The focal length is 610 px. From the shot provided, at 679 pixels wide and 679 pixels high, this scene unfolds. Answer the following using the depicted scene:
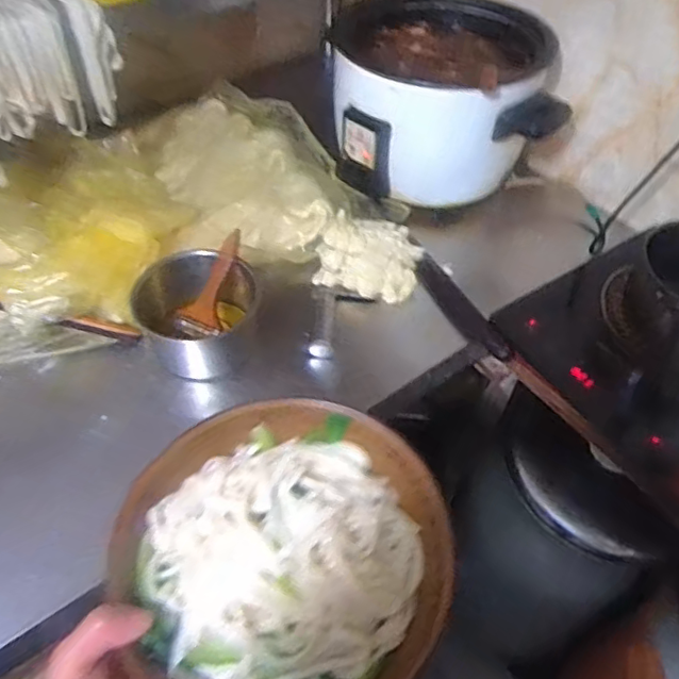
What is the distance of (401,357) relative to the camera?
823mm

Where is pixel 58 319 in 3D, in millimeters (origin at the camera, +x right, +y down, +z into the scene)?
(-338, -24, 735)

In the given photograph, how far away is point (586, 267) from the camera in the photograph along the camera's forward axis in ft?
2.884

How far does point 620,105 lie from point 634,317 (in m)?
0.318

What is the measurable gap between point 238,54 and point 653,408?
2.984ft

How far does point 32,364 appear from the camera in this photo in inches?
28.67

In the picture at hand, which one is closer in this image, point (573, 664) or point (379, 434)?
point (379, 434)

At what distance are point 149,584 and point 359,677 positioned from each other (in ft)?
0.459

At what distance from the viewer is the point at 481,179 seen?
89.5cm

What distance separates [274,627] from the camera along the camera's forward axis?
366 mm

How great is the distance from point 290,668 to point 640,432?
24.17 inches

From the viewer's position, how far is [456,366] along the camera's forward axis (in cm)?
81.1

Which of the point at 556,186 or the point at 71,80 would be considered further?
the point at 556,186

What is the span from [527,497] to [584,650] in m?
0.448

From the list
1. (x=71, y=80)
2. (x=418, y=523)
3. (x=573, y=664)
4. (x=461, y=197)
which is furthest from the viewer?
(x=573, y=664)

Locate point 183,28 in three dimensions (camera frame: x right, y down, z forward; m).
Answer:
(-0.252, -0.504, 0.981)

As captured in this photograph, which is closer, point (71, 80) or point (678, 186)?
point (71, 80)

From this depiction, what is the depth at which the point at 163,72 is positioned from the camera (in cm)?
100.3

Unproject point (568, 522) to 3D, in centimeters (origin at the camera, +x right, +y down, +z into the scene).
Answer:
(32.3, 25.7, 87.6)

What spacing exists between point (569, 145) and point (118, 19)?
676 millimetres

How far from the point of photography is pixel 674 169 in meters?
0.875

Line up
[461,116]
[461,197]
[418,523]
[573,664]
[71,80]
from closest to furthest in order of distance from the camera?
[418,523]
[71,80]
[461,116]
[461,197]
[573,664]

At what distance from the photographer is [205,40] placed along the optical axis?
103.7cm
